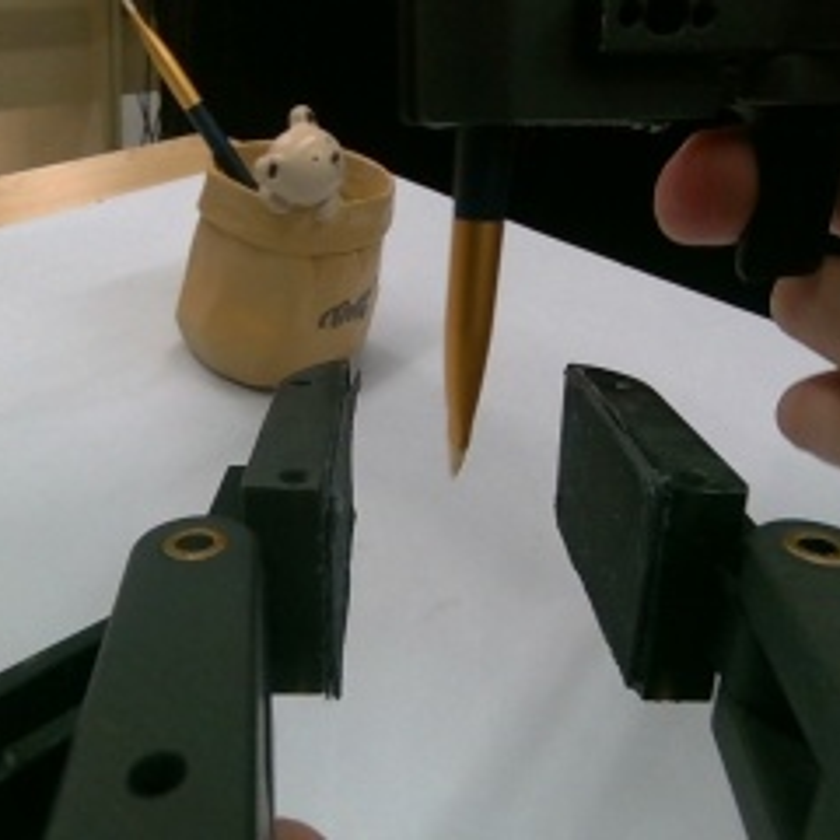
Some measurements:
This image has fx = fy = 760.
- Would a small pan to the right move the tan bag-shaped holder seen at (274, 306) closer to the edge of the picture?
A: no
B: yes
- B
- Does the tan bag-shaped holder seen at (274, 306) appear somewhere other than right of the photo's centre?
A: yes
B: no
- A
